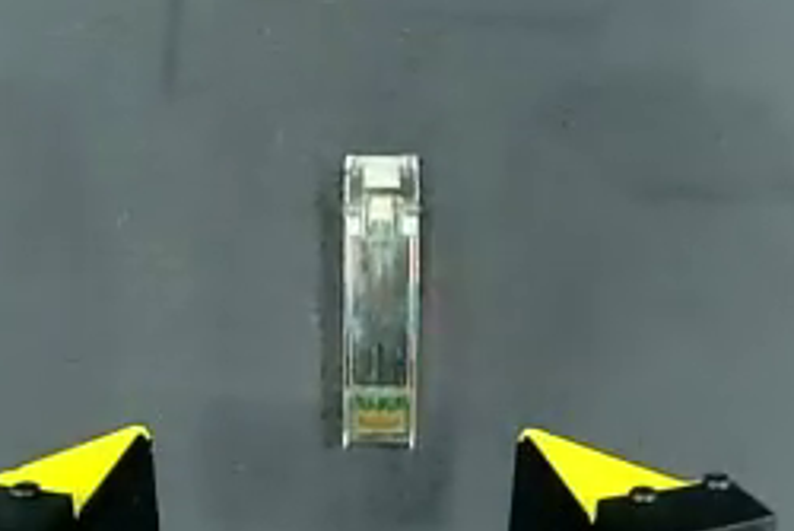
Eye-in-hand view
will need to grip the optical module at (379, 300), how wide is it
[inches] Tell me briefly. To grasp the optical module at (379, 300), the gripper must open about 0.6 inches.
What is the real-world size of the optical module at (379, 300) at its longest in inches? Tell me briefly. The longest side of the optical module at (379, 300) is approximately 2.3 inches.
